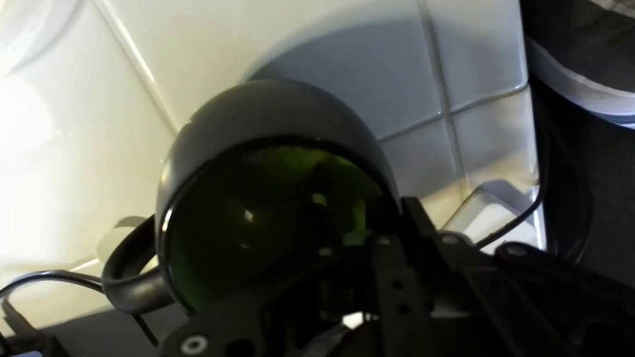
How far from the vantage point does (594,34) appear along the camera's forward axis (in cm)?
45.6

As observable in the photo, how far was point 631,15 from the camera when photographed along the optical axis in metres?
0.427

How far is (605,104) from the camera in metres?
0.476

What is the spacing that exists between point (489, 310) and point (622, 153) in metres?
0.695

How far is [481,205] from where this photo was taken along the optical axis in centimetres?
26.0

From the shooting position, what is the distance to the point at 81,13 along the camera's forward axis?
197 millimetres

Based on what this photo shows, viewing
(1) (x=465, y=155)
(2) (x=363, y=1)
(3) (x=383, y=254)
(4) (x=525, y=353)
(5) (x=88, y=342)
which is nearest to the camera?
(4) (x=525, y=353)

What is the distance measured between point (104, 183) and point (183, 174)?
12.8 cm

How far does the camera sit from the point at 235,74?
0.720 ft

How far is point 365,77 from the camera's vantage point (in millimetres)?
230

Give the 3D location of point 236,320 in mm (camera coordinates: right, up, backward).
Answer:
(-19, -32, -91)

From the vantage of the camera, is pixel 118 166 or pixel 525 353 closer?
pixel 525 353

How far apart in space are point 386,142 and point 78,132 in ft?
0.579

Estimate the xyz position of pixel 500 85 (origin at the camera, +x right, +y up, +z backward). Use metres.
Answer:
(0.111, 0.056, -0.243)

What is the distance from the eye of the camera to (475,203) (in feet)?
0.864

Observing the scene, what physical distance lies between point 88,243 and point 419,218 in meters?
0.209

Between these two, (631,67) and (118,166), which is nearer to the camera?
(118,166)

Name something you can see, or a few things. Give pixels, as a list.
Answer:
- mug [272, 109]
